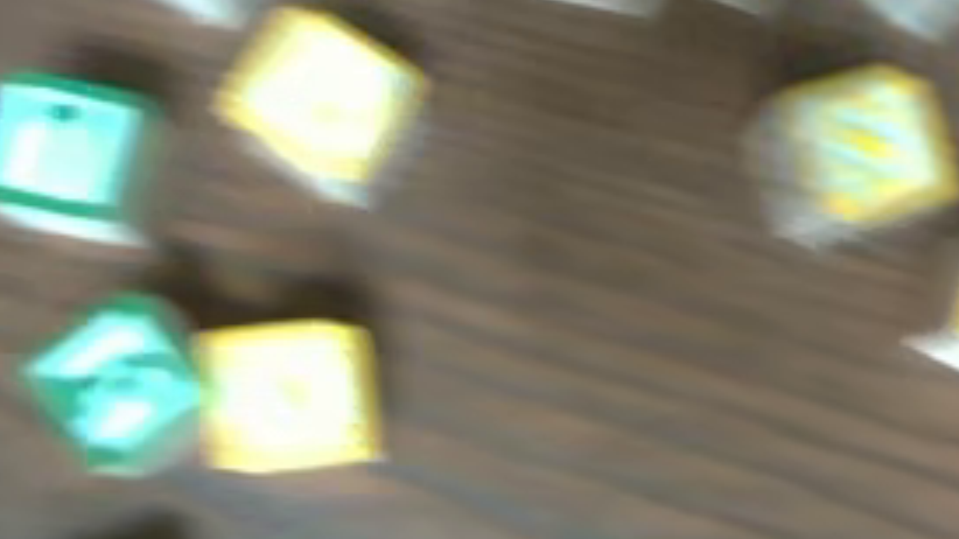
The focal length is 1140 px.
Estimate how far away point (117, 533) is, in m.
0.273
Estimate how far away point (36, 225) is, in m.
0.266
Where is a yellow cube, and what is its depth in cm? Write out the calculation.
Location: (292, 365)
Opposite edges: (211, 402), (375, 390)
Span in pixels = √((375 - 211)² + (402 - 390)²) = 164 px
Real span ≈ 3.6 cm
Distance from the camera = focal length × real span / span in pixels = 1140 × 3.6 / 164 = 25.0 cm
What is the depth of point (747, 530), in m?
0.286
